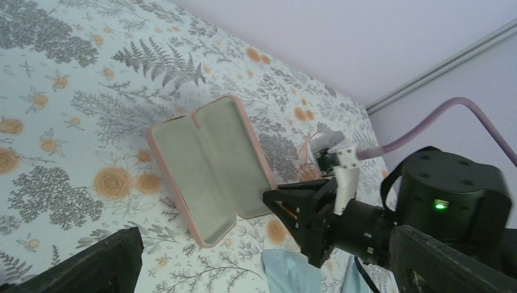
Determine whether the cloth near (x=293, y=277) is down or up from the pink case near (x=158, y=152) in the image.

down

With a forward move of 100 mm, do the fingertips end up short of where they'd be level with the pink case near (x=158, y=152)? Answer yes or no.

yes

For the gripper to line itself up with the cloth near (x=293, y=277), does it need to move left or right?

right

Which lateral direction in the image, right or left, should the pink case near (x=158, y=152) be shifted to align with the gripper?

right

